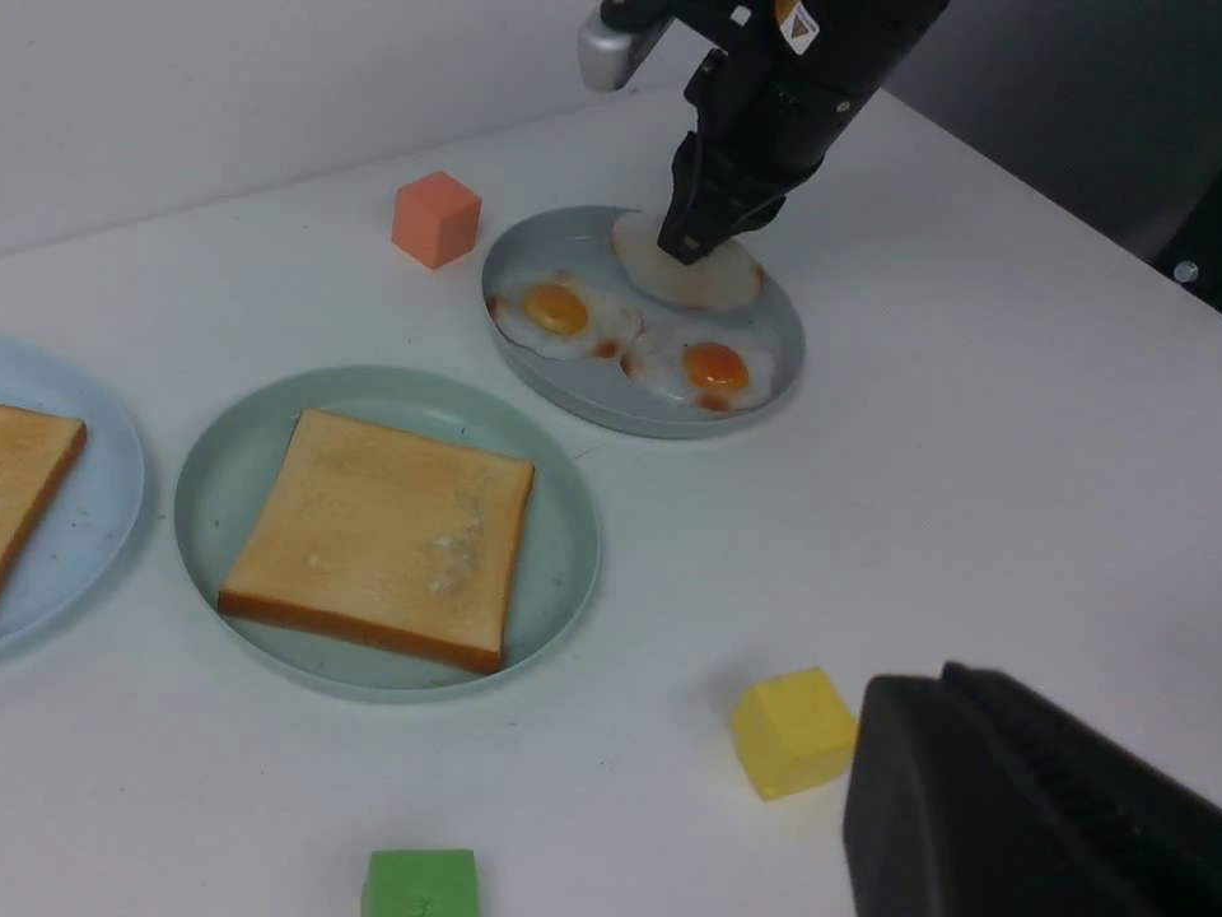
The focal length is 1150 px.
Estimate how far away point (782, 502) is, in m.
0.580
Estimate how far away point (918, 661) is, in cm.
52.4
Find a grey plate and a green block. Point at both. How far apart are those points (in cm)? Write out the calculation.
Grey plate: at (560, 240), depth ≈ 69.2 cm
Green block: at (424, 880), depth ≈ 37.8 cm
Difference across the image ≈ 28.1 cm
Depth difference = 69.2 - 37.8 = 31.4 cm
Straight-line distance = √(difference across the image² + depth difference²) = √(28.1² + 31.4²) = 42.1 cm
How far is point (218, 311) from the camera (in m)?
0.607
